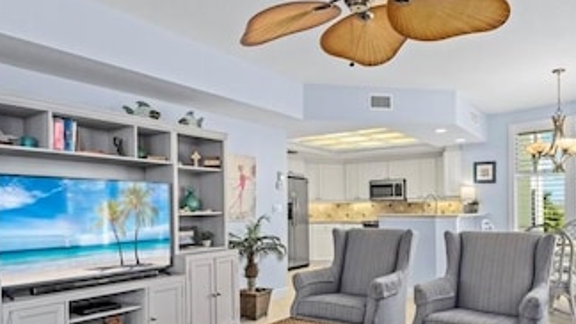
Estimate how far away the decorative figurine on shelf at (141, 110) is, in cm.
368.5
